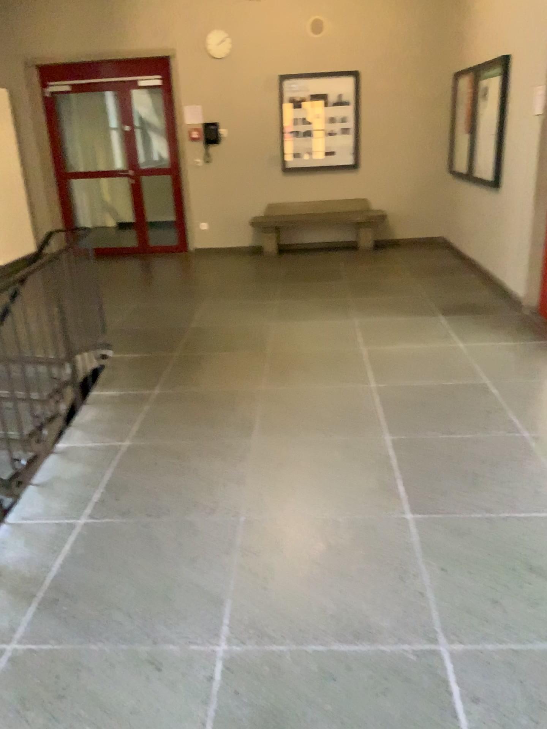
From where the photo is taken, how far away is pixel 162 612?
6.76ft

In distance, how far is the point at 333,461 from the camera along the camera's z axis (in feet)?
9.62

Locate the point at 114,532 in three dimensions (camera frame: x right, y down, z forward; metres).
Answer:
(-0.65, 0.72, 2.50)

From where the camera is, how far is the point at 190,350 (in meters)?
4.46

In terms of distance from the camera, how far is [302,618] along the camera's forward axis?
6.60 feet

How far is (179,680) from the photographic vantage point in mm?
1805

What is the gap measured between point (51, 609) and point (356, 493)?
129cm

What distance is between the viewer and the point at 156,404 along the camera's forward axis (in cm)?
364

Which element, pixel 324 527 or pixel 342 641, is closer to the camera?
pixel 342 641

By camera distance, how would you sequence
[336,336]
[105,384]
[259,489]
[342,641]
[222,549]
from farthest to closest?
[336,336]
[105,384]
[259,489]
[222,549]
[342,641]

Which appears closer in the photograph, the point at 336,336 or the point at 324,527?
the point at 324,527

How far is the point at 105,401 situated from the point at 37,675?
6.65 ft

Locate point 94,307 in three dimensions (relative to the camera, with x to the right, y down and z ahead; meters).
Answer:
(-1.19, -0.33, 4.07)

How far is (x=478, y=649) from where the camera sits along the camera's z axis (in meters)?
1.85

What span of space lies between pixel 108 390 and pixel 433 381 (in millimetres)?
2030

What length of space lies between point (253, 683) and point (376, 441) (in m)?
1.52

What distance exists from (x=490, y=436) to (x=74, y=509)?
203 cm

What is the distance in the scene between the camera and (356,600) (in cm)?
207

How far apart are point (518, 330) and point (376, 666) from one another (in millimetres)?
3290

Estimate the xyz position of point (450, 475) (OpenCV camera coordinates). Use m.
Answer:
(0.80, 0.54, 2.75)

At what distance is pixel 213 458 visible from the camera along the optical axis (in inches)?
119

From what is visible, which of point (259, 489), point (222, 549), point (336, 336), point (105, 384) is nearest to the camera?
point (222, 549)
